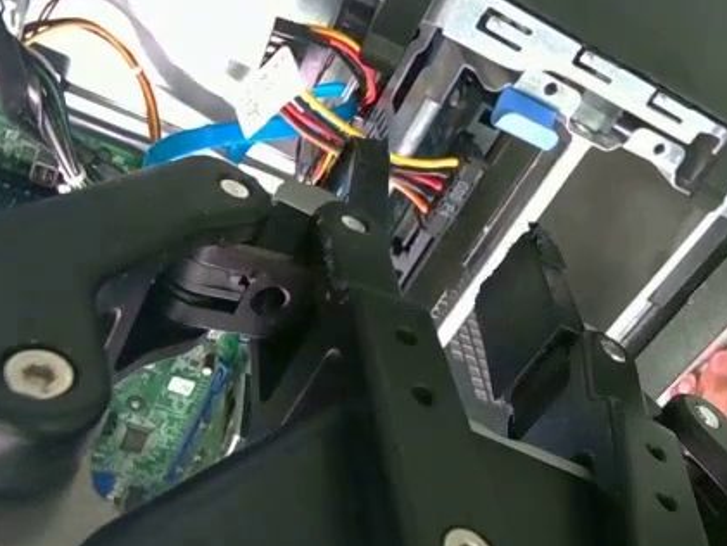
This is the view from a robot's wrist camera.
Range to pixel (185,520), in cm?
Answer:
approximately 6.3 cm
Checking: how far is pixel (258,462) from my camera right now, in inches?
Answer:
approximately 2.8 in
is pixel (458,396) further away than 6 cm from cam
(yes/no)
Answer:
yes
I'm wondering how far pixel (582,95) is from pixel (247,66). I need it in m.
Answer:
approximately 0.187 m
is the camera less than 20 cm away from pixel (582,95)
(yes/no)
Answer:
yes
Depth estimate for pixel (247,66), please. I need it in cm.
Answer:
approximately 31.4 cm
